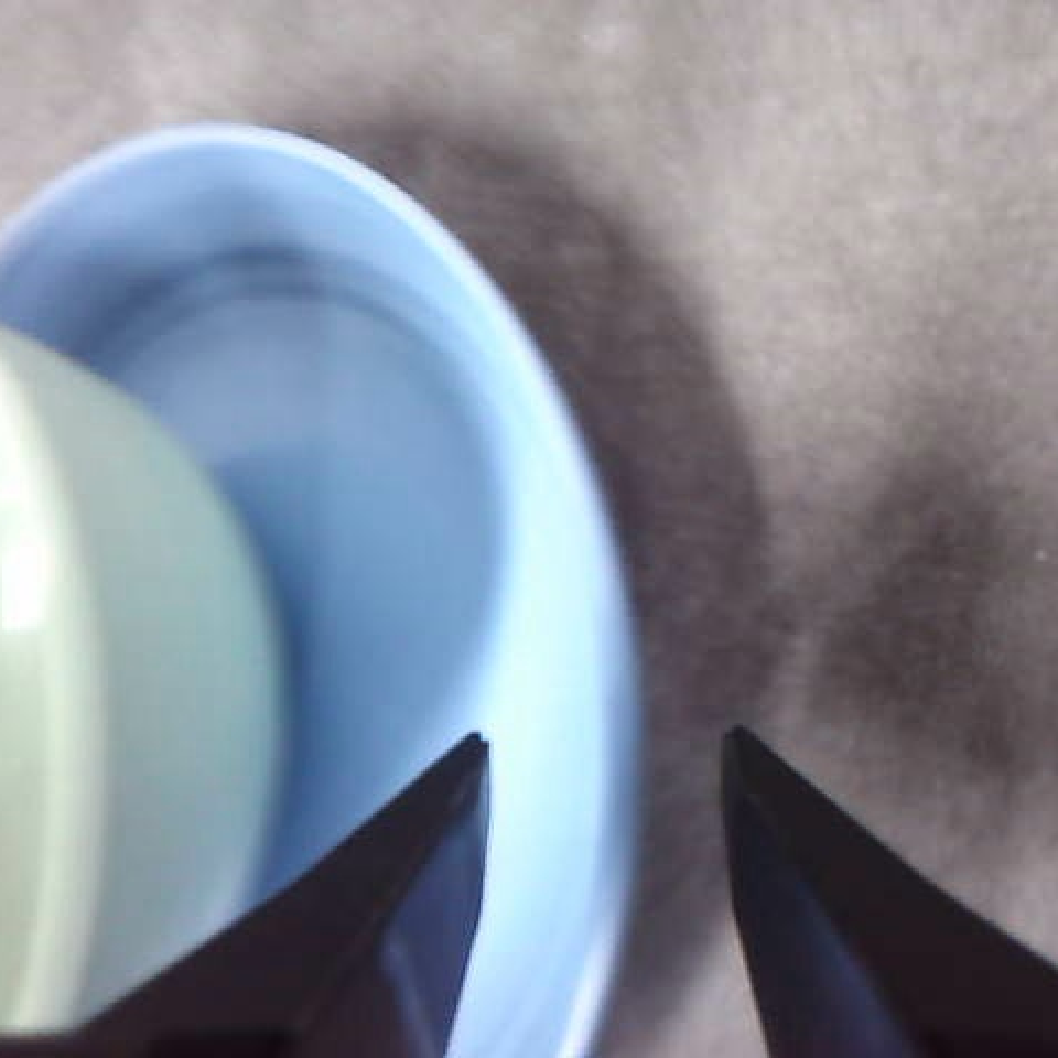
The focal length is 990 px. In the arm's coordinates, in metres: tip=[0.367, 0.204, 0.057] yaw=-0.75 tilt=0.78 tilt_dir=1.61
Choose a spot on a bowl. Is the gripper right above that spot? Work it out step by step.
Bowl: pixel (82, 671)
Going straight down, the gripper lands at: (707, 752)
Error right in the image ≈ -0.053 m
Error up in the image ≈ 0.011 m
Image right, in the arm's axes = (cos(yaw), sin(yaw)) = (cos(-0.75), sin(-0.75)) = (0.732, -0.682)
Image up, in the arm's axes = (-sin(yaw), cos(yaw)) = (0.682, 0.732)
Move = error right * image right + error up * image up = -0.053 * (0.732, -0.682) + 0.011 * (0.682, 0.732) = (-0.031, 0.044) m
New position = tip + move = (0.367, 0.204) + (-0.031, 0.044) = (0.336, 0.248) m
Distance to move = sqrt((-0.031)^2 + 0.044^2) = 0.054 m
Lined up (within 0.02 m)? 0.054 >= 0.02, so no
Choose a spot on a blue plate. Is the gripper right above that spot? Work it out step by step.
Blue plate: pixel (228, 270)
Going straight down, the gripper lands at: (707, 752)
Error right in the image ≈ -0.094 m
Error up in the image ≈ 0.088 m
Image right, in the arm's axes = (cos(yaw), sin(yaw)) = (cos(-0.75), sin(-0.75)) = (0.732, -0.682)
Image up, in the arm's axes = (-sin(yaw), cos(yaw)) = (0.682, 0.732)
Move = error right * image right + error up * image up = -0.094 * (0.732, -0.682) + 0.088 * (0.682, 0.732) = (-0.009, 0.129) m
New position = tip + move = (0.367, 0.204) + (-0.009, 0.129) = (0.358, 0.333) m
Distance to move = sqrt((-0.009)^2 + 0.129^2) = 0.129 m
Lined up (within 0.02 m)? 0.129 >= 0.02, so no
